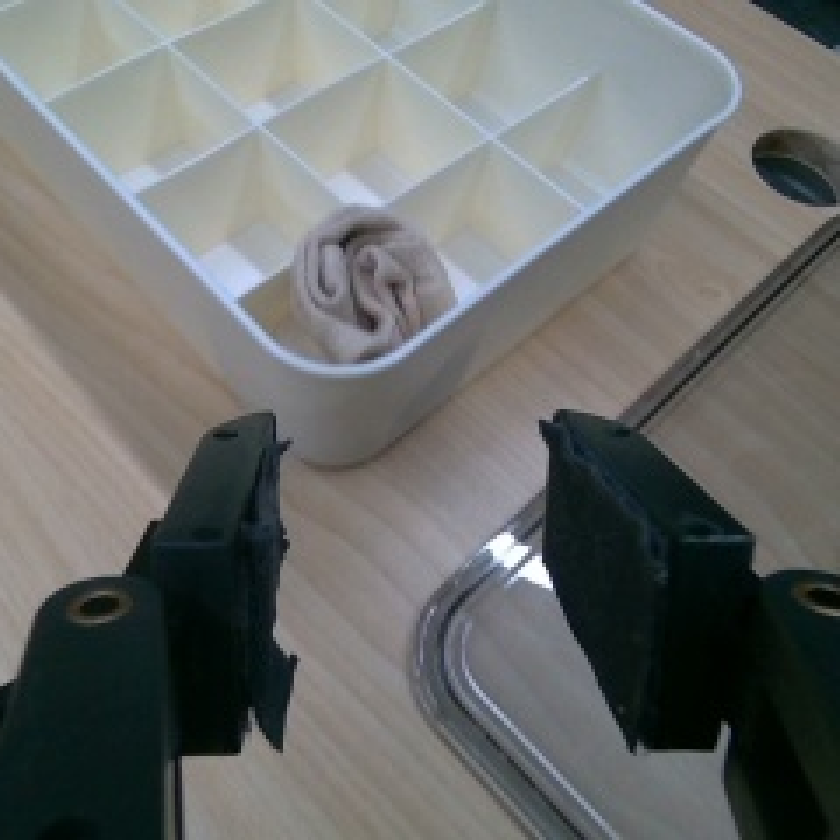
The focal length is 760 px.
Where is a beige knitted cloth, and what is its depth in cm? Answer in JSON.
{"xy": [372, 288], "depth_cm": 24.4}
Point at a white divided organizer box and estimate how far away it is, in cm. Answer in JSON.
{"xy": [516, 176], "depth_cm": 28.0}
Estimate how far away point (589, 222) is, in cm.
22.9
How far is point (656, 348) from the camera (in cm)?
29.8
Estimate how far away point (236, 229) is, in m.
0.308
